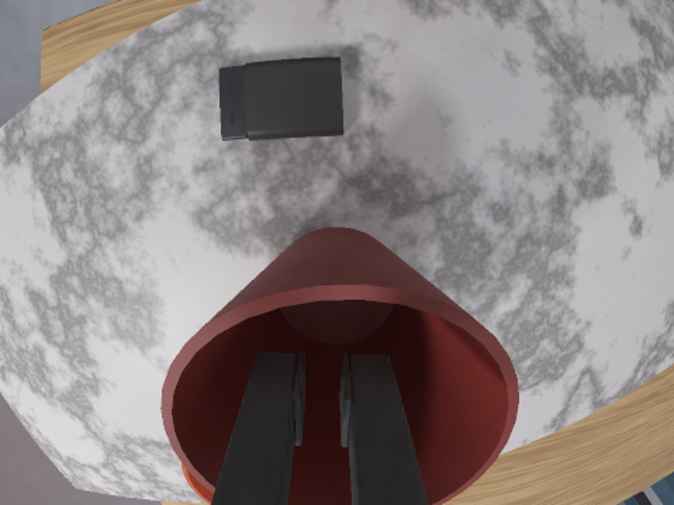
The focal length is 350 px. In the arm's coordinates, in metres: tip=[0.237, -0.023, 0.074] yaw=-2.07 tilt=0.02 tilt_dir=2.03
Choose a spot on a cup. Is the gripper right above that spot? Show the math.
Cup: at (418, 343)
Where the gripper would land: (326, 281)
Offset right in the picture ≈ 0.039 m
Offset up in the picture ≈ -0.013 m
Picture right, in the arm's axes = (cos(yaw), sin(yaw)) = (cos(-2.07), sin(-2.07)) = (-0.479, -0.878)
Picture up, in the arm's axes = (-sin(yaw), cos(yaw)) = (0.878, -0.479)
Move = offset right * picture right + offset up * picture up = 0.039 * (-0.479, -0.878) + (-0.013) * (0.878, -0.479) = (-0.030, -0.028) m
New position = tip + move = (0.237, -0.023) + (-0.030, -0.028) = (0.207, -0.051) m
Distance to move = sqrt((-0.030)^2 + (-0.028)^2) = 0.041 m
Lined up (within 0.02 m)? 0.041 >= 0.02, so no
